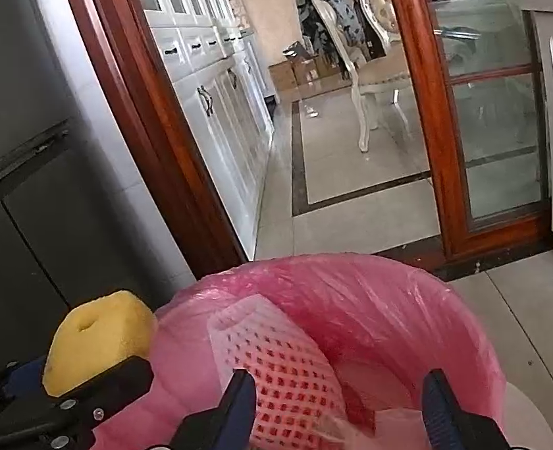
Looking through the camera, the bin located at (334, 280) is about 262 millimetres away.
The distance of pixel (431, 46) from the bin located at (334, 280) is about 900 millimetres.
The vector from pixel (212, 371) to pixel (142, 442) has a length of 75 millimetres.
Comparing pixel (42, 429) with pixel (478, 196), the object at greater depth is pixel (478, 196).
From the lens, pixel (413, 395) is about 236 millimetres away.
